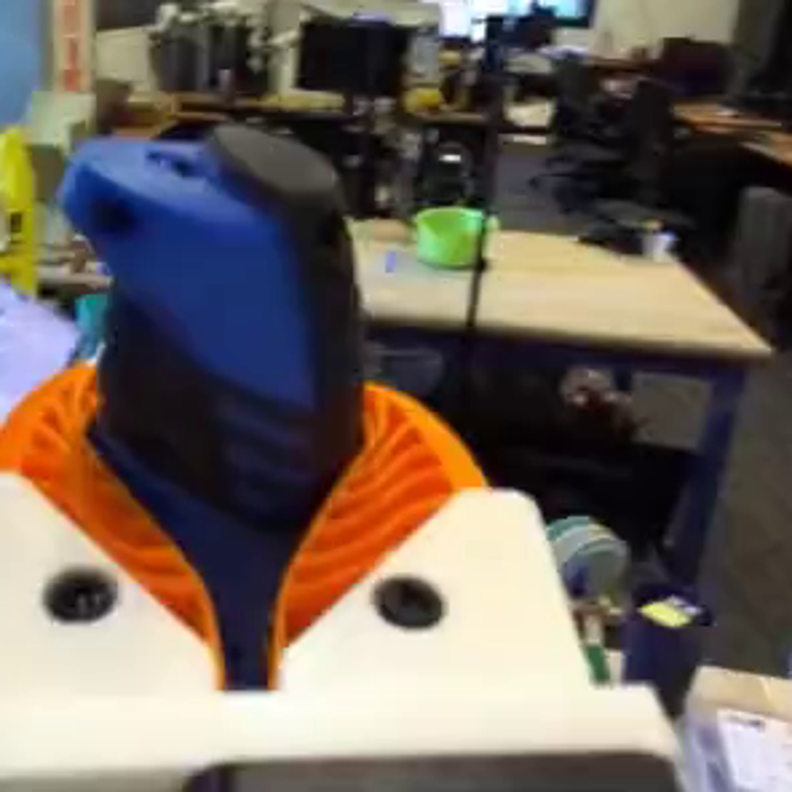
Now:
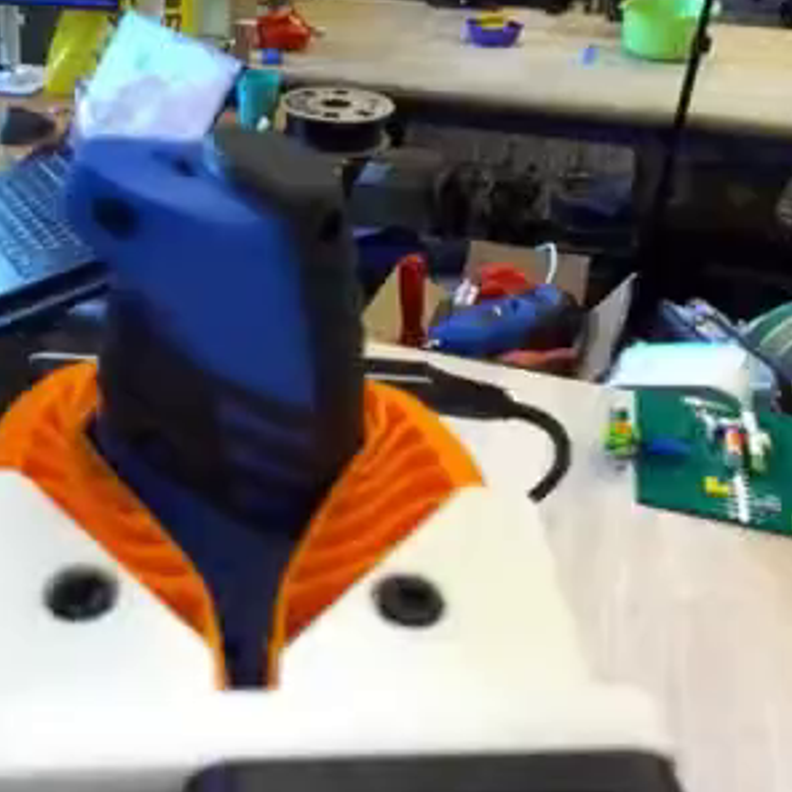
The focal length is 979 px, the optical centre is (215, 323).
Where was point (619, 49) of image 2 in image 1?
[415, 256]
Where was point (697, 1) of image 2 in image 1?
[476, 216]
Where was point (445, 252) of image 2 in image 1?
hidden
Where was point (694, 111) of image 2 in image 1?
[481, 318]
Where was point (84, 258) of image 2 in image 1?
out of view
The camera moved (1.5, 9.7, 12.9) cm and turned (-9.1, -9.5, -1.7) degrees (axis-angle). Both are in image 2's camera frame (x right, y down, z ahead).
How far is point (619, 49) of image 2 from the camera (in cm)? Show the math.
Match in image 1: (415, 256)
Lens distortion: small
With the camera's turn undone = (415, 256) rotated by (9.1, 9.5, 1.7) degrees = (604, 98)
Parallax in y = 98 - 49 = 49 px
Pixels from centre = 98 - 323 = -225 px
Depth = (focal length * move down - pixels from centre * move ahead) / parallax = (979 * 9.7 - (-225) * 12.9) / 49 = (9496.3 - (-2902.5)) / 49 = 12398.8 / 49 = 253.0 cm
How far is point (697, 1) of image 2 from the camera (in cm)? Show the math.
Match in image 1: (476, 216)
Lens distortion: small
With the camera's turn undone = (476, 216) rotated by (9.1, 9.5, 1.7) degrees = (677, 53)
Parallax in y = 53 - 1 = 52 px
Pixels from centre = 53 - 323 = -270 px
Depth = (focal length * move down - pixels from centre * move ahead) / parallax = (979 * 9.7 - (-270) * 12.9) / 52 = (9496.3 - (-3483)) / 52 = 12979.3 / 52 = 249.6 cm
